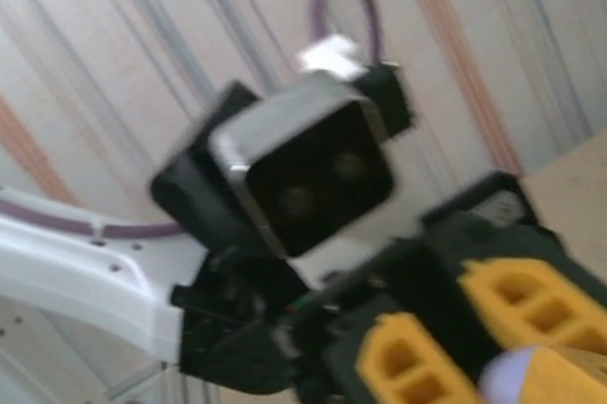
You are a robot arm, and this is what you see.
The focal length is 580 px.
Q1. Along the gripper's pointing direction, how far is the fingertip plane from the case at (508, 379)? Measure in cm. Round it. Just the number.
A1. 2

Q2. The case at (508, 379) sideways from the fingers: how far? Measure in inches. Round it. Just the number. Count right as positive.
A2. 2

